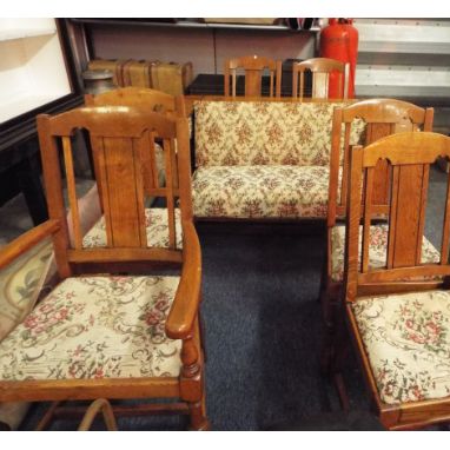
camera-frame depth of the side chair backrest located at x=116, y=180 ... 6.1 feet
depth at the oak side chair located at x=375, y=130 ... 7.8 feet
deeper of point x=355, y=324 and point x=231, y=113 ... Point x=231, y=113
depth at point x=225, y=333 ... 7.4 feet
